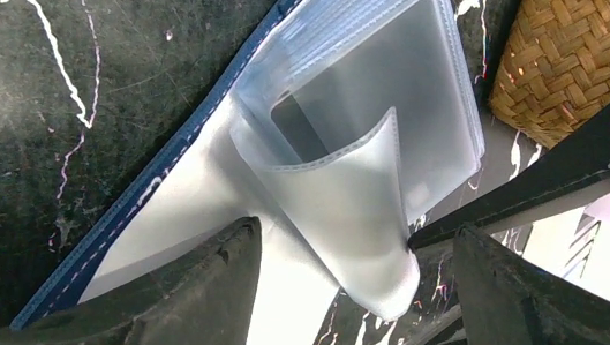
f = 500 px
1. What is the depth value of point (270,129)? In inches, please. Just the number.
5.4
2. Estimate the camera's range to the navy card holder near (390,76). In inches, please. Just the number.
5.6
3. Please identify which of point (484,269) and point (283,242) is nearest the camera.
point (484,269)
